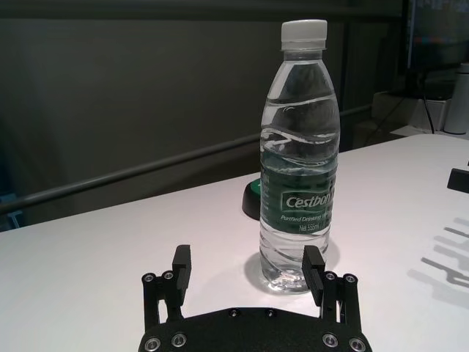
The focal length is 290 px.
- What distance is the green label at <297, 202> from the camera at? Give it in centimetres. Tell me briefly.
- In camera coordinates, the green label at <297, 202> has a depth of 23.2 cm.
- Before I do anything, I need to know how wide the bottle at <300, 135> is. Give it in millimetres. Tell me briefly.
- The true width of the bottle at <300, 135> is 60 mm.
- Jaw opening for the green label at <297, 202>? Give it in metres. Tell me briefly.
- Measured across, the green label at <297, 202> comes to 0.059 m.
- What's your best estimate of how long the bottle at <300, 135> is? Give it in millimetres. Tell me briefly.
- The span of the bottle at <300, 135> along its longest direction is 228 mm.
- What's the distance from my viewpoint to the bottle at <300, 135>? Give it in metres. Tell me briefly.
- The bottle at <300, 135> is at a depth of 0.212 m.
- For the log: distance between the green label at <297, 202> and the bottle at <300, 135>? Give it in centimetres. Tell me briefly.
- The green label at <297, 202> and the bottle at <300, 135> are 5.5 cm apart.
